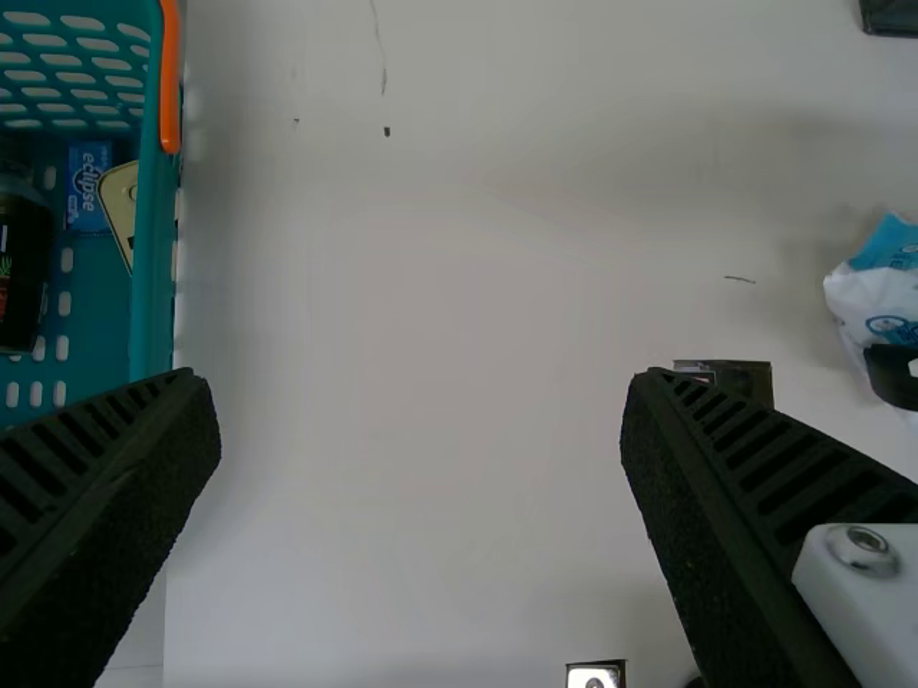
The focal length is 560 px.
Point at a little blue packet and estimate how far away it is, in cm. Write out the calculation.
Location: (86, 188)
Opposite edges: (88, 142), (88, 231)
Apparent span = 231 - 142 = 89 px
True span: about 7.4 cm
Distance from the camera = focal length * true span / apparent span = 560 * 7.4 / 89 = 46.6 cm
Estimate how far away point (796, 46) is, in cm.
40.8
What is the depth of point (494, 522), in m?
0.342
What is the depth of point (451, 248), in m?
0.360
